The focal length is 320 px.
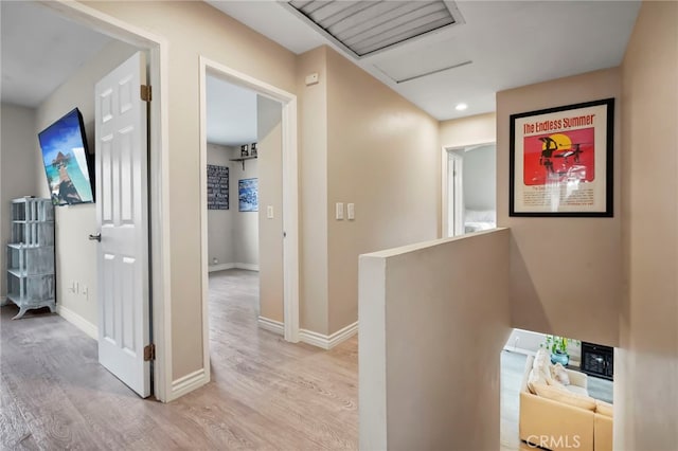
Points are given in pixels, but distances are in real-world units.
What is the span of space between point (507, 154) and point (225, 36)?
9.26ft

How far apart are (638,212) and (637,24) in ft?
3.91

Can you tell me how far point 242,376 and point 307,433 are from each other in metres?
0.73

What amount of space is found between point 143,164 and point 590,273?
12.0 ft

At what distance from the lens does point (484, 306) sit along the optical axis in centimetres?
229

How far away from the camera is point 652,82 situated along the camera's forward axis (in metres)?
1.71

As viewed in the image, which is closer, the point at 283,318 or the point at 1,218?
the point at 283,318

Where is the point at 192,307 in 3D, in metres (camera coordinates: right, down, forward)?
(-0.90, 0.50, 1.95)

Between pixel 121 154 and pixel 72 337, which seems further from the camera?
pixel 72 337

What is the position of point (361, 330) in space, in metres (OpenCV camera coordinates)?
(0.08, 0.36, 1.07)

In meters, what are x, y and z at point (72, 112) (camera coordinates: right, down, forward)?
(-2.28, -0.97, 2.72)

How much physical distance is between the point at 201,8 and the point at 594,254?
3666 mm

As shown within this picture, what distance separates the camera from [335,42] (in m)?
2.42

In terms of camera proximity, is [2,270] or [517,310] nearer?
[517,310]

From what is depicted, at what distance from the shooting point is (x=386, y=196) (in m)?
3.33

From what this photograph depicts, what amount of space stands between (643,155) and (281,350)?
276cm

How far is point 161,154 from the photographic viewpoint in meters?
1.78

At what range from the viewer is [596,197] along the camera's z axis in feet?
9.42

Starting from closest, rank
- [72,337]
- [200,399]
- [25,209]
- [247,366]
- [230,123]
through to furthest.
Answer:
[200,399] < [247,366] < [72,337] < [25,209] < [230,123]

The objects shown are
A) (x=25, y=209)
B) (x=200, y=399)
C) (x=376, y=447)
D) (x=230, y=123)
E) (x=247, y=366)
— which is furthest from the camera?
(x=230, y=123)

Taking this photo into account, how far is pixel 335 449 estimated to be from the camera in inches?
57.5

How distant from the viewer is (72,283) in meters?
3.24

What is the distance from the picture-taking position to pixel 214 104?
409 cm
